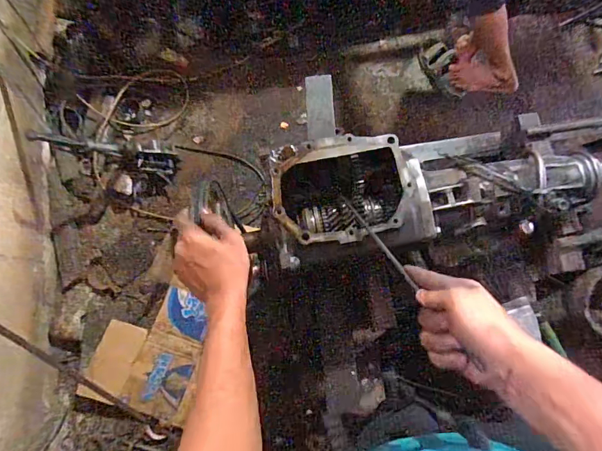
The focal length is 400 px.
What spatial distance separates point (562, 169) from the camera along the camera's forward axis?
2.007 ft

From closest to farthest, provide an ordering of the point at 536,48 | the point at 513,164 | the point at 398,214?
1. the point at 398,214
2. the point at 513,164
3. the point at 536,48

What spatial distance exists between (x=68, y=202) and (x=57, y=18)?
27.23 inches

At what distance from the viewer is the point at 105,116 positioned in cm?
146.4

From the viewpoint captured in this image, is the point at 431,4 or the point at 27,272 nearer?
the point at 27,272

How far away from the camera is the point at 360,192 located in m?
0.619

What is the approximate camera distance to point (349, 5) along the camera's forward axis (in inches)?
59.75

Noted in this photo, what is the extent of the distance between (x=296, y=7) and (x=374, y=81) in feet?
1.385

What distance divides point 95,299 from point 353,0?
4.556ft

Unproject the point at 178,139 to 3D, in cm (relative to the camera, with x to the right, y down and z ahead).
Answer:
(-43.9, -31.6, 151.2)

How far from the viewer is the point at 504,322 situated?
12.76 inches

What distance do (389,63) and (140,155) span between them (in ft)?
3.181

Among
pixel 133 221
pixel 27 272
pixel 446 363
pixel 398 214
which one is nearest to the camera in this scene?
pixel 446 363

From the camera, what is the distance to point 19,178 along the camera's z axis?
1.281m

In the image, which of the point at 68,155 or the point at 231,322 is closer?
the point at 231,322

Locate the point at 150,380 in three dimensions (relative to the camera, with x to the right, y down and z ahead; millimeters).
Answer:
(-441, 463, 1261)

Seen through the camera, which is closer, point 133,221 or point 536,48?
point 133,221

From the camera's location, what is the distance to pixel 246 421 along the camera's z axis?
392 millimetres

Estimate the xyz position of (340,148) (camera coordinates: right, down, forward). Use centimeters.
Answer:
(6.0, -11.4, 59.1)

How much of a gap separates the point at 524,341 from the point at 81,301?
1.347 metres

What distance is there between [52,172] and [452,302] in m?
1.437

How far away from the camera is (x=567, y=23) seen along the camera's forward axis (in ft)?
4.906

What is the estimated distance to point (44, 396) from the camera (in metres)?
1.216
